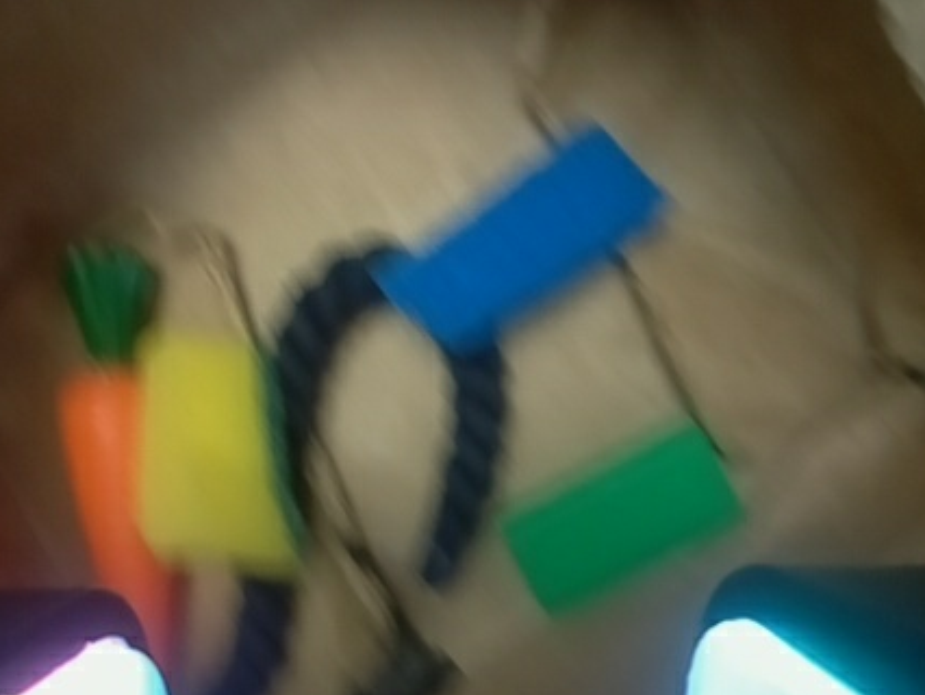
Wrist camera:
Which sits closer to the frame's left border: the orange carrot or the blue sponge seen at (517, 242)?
The orange carrot
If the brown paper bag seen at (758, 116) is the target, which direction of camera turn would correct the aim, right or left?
Right
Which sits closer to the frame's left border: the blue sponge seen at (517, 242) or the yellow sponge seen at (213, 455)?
The yellow sponge
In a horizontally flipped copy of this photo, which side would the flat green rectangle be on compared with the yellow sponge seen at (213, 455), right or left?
Left
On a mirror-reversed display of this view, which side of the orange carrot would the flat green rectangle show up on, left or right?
Left
